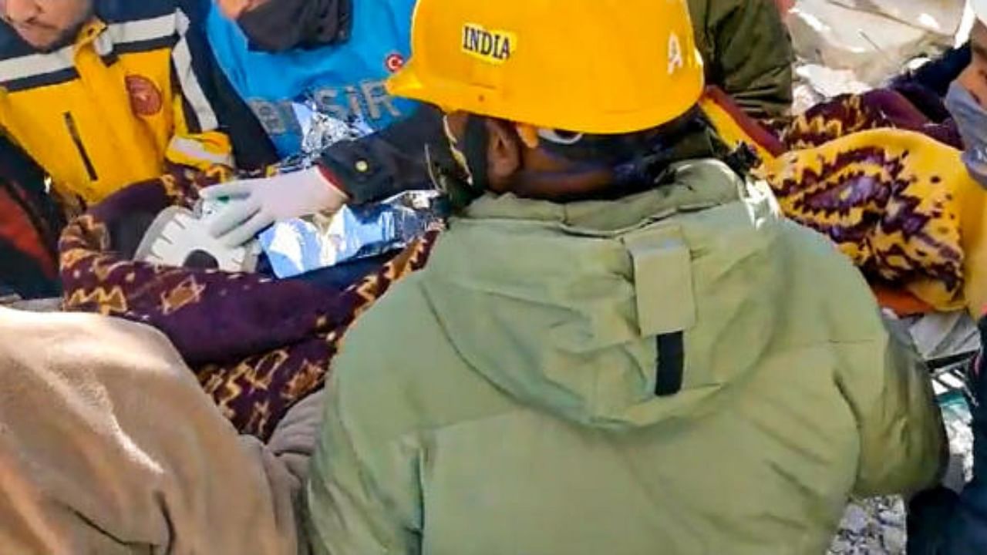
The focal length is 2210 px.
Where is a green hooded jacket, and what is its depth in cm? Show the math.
Position in the image: (622, 388)
Opposite edges: (326, 418), (913, 358)
Apparent size = sqrt((913 - 326)^2 + (418 - 358)^2) = 590 px
Actual size ≈ 62.7 cm
Distance = focal length * actual size / apparent size = 2210 * 62.7 / 590 = 234.9 cm
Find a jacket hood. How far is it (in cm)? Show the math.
Position in the image: (609, 294)
Opposite edges: (440, 318), (769, 283)
Apparent size = sqrt((769 - 440)^2 + (318 - 283)^2) = 331 px
Actual size ≈ 33.2 cm
Distance = focal length * actual size / apparent size = 2210 * 33.2 / 331 = 221.7 cm
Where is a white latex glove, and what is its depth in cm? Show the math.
Position in the image: (270, 203)
Opposite edges: (207, 218), (335, 186)
Apparent size = sqrt((335 - 207)^2 + (218 - 186)^2) = 132 px
Actual size ≈ 18.7 cm
Distance = focal length * actual size / apparent size = 2210 * 18.7 / 132 = 313.1 cm
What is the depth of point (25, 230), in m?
3.414
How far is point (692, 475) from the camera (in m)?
2.375
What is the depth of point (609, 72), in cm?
235.0
